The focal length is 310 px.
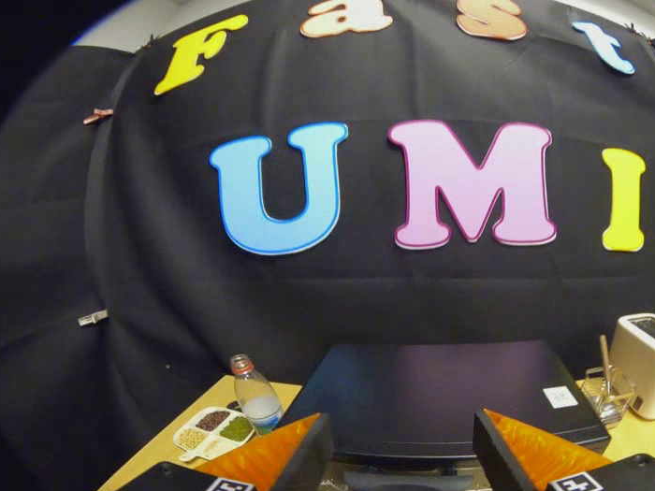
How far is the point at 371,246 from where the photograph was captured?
2.069 ft

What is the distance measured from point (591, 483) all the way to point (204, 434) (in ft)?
1.982

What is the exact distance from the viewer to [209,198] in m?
0.709

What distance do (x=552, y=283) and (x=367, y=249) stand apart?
1.410 feet

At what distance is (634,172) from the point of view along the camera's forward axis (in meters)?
0.463

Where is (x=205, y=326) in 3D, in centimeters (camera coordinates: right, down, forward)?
(-33.1, 22.4, 73.5)

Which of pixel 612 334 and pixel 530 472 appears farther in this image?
pixel 612 334

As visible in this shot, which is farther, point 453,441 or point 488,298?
point 488,298

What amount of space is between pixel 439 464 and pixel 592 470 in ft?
0.605

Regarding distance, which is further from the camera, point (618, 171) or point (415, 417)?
point (618, 171)

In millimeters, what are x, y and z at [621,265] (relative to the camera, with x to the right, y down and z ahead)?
(707, 22, 493)

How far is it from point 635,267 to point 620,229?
13.0 centimetres

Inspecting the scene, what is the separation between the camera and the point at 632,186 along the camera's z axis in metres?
0.470

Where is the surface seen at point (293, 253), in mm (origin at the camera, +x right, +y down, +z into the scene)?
(-75, 19, 669)

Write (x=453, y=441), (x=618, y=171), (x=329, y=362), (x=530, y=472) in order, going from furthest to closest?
(x=618, y=171) > (x=329, y=362) > (x=453, y=441) > (x=530, y=472)

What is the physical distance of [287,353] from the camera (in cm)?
69.6

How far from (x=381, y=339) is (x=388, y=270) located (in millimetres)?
178

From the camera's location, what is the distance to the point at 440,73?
56.8 centimetres

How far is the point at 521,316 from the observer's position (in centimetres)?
56.5

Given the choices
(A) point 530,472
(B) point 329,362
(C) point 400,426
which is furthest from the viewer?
(B) point 329,362

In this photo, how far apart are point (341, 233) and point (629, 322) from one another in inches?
24.82

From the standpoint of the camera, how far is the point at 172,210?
0.735m

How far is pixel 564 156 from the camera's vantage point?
51.7cm
